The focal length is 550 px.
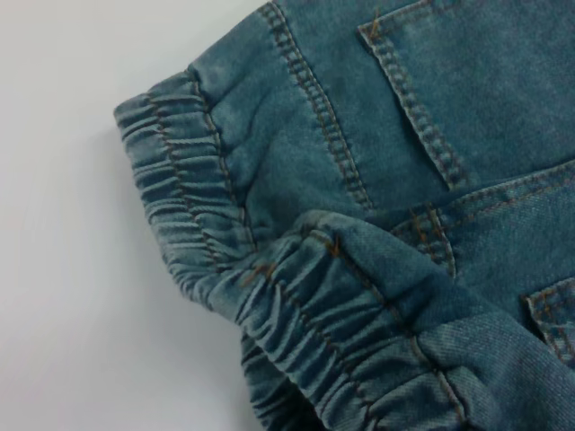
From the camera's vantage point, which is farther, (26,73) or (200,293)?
(26,73)

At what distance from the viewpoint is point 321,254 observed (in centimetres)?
22.2

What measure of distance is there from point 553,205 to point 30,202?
25.3 centimetres

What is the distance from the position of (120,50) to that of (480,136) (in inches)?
7.69

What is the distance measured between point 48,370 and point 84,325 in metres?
0.02

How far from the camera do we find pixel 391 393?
0.21 m

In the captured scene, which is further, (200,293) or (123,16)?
(123,16)

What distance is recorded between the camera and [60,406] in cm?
24.5

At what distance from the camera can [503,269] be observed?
0.826 feet

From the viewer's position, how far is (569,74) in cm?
27.7

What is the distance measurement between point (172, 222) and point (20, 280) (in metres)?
0.08

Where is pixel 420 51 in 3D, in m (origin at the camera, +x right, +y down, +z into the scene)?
(0.072, -0.086, 0.286)

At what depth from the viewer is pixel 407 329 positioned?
21.5 cm

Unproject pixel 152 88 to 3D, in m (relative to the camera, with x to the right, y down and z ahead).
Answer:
(-0.064, -0.065, 0.275)

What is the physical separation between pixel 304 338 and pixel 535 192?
0.427 ft

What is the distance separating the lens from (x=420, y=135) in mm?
274

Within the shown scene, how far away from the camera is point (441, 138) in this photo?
273 mm

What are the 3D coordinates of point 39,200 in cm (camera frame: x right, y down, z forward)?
(-12.1, -0.9, 27.8)

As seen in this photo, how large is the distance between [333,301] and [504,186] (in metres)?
0.10

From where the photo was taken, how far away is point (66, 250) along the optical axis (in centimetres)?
26.9
